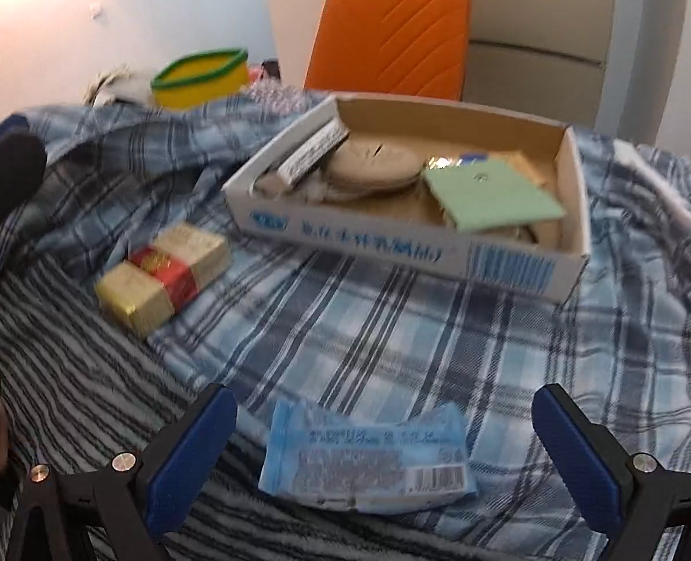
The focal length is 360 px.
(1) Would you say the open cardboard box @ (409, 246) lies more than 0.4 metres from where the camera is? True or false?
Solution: False.
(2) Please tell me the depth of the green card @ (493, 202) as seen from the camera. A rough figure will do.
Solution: 20 centimetres.
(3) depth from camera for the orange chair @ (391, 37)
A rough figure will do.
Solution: 55 centimetres.
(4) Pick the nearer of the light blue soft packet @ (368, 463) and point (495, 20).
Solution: The light blue soft packet @ (368, 463).
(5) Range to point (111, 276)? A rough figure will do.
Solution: 20 centimetres.
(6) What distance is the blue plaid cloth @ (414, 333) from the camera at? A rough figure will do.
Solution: 19 centimetres.
